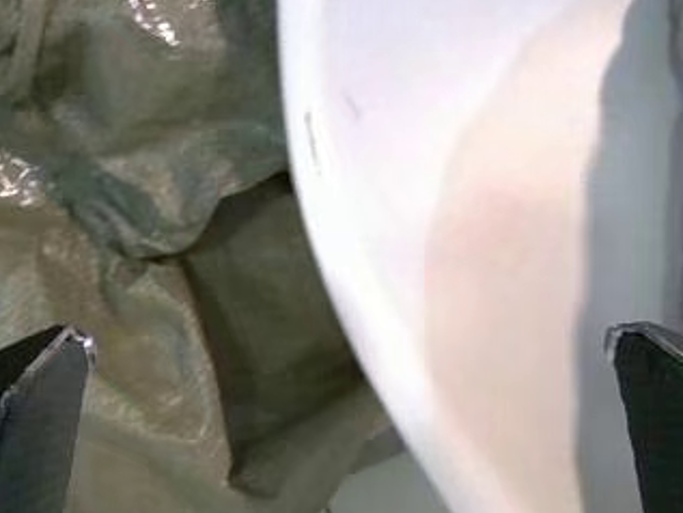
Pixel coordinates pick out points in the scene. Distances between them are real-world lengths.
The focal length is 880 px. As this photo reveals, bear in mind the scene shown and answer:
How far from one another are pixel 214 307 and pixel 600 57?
0.220 meters

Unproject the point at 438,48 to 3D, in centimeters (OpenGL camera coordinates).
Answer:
(3.8, 8.1, -34.7)

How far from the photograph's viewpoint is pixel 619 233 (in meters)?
0.390

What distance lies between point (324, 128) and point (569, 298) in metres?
0.129

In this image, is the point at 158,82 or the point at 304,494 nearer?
the point at 158,82

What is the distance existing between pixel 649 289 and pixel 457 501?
141 millimetres

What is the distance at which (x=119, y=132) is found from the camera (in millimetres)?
367

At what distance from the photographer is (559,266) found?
379 mm

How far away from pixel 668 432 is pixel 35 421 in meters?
0.069

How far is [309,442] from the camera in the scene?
1.569 ft

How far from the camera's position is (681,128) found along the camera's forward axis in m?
0.407

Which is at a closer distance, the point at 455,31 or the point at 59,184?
the point at 455,31

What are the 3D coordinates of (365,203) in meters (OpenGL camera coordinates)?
(0.009, 0.020, -0.337)

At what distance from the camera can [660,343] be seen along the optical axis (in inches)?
4.11

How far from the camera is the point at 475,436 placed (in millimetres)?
314

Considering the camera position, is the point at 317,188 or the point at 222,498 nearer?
the point at 317,188

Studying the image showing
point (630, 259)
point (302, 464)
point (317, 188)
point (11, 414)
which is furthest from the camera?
point (302, 464)

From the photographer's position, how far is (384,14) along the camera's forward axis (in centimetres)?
32.6

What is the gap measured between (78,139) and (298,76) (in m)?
0.115

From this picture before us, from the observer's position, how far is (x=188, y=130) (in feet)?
1.207

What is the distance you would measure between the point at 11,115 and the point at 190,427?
16.5 cm

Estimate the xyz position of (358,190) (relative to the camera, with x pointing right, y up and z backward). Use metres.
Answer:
(0.006, 0.025, -0.336)

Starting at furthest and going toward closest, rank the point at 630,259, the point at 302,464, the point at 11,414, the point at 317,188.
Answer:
the point at 302,464, the point at 630,259, the point at 317,188, the point at 11,414
